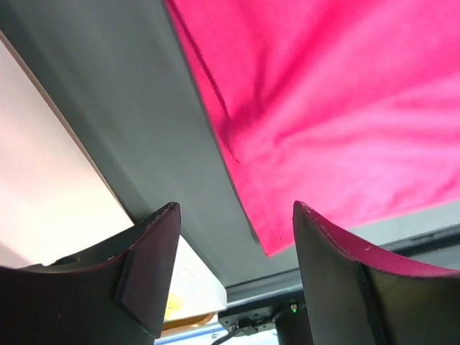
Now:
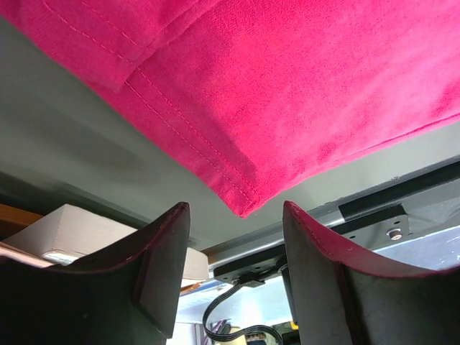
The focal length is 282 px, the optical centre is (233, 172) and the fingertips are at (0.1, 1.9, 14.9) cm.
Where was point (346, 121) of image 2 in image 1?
[340, 202]
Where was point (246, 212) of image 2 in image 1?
[272, 251]
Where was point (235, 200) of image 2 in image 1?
[267, 241]
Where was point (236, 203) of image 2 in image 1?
[267, 243]
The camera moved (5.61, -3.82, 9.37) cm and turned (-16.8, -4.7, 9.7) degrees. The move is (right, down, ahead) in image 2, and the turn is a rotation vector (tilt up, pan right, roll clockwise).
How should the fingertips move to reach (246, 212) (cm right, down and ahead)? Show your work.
Same point in image 1: (272, 251)
Lens distortion: small
Without the rotation = (272, 251) rotated by (16.8, 4.7, -9.7) degrees = (300, 158)
Shift in x = 300 − 246 = 54 px
Pixels from centre = 300 − 233 = 67 px
Depth = (focal length × move right − pixels from centre × move ahead) / shift = (282 × 5.61 − 67 × 9.37) / 54 = (1582.02 − 627.79) / 54 = 954.23 / 54 = 17.7 cm
Right of the camera = (x − centre x) × depth / focal length = (246 − 233) × 17.7 / 282 = 0.8 cm
Down from the camera = (y − centre y) × depth / focal length = (212 − 172) × 17.7 / 282 = 2.5 cm
From the fingertips = (right, down, depth) − fingertips = (0.8, 2.5, 17.7) − (0.1, 1.9, 14.9) = (0.7, 0.6, 2.8) cm
Between the fingers? no
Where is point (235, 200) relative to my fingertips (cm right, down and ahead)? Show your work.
Same point in image 1: (267, 241)
Lens distortion: small
Without the rotation = (267, 241) rotated by (16.8, 4.7, -9.7) degrees = (294, 149)
Shift in x = 294 − 235 = 59 px
Pixels from centre = 294 − 233 = 61 px
Depth = (focal length × move right − pixels from centre × move ahead) / shift = (282 × 5.61 − 61 × 9.37) / 59 = (1582.02 − 571.57) / 59 = 1010.45 / 59 = 17.1 cm
Right of the camera = (x − centre x) × depth / focal length = (235 − 233) × 17.1 / 282 = 0.1 cm
Down from the camera = (y − centre y) × depth / focal length = (200 − 172) × 17.1 / 282 = 1.7 cm
From the fingertips = (right, down, depth) − fingertips = (0.1, 1.7, 17.1) − (0.1, 1.9, 14.9) = (0.0, -0.2, 2.2) cm
Between the fingers? no
